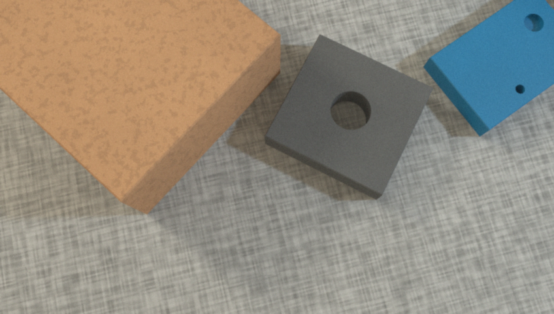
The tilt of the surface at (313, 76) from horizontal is 0°.
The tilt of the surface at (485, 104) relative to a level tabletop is 0°.
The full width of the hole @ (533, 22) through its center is 0.4 in.
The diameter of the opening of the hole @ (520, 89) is 0.2 in.
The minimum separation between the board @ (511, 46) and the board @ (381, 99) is 0.4 in.
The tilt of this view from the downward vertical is 13°.
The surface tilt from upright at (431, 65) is 1°.
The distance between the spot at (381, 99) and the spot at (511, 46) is 3.1 in.
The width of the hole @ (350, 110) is 0.8 in.
